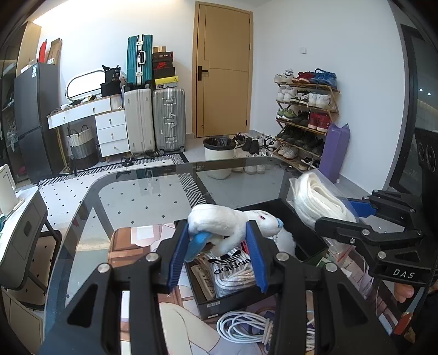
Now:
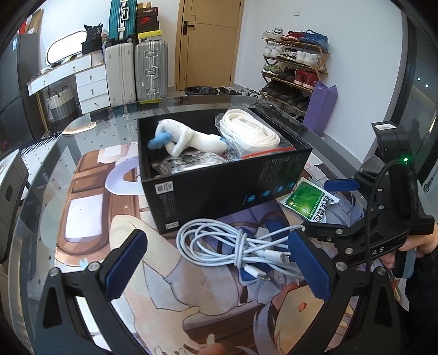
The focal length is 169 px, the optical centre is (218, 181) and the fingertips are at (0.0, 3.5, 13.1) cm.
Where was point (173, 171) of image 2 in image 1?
[217, 279]
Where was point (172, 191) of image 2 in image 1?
[218, 304]
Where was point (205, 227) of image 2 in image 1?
[240, 317]
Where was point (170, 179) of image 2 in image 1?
[219, 299]
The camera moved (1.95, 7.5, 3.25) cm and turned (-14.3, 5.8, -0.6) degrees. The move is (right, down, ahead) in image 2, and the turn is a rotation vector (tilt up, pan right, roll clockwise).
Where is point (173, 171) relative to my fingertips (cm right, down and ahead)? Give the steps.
In image 1: (217, 279)
Lens distortion: too large to triangulate
Depth by eye ≈ 14.7 cm
Right of the camera = (x − centre x) × depth / focal length = (173 − 218) × 14.7 / 169 = -3.9 cm
Down from the camera = (y − centre y) × depth / focal length = (171 − 181) × 14.7 / 169 = -0.9 cm
From the fingertips = (right, down, depth) − fingertips = (-3.9, -0.9, 14.7) − (0.0, 3.5, 13.1) = (-3.9, -4.4, 1.6) cm
Would closing now pinch that exact spot? no
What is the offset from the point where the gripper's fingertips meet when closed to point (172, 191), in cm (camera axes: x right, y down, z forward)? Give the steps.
In image 1: (218, 304)
Lens distortion: too large to triangulate
Depth by eye ≈ 12.3 cm
Right of the camera ≈ -3.5 cm
Down from the camera ≈ 0.8 cm
From the fingertips = (right, down, depth) − fingertips = (-3.5, 0.8, 12.3) − (0.0, 3.5, 13.1) = (-3.5, -2.7, -0.8) cm
Would closing now pinch that exact spot? no
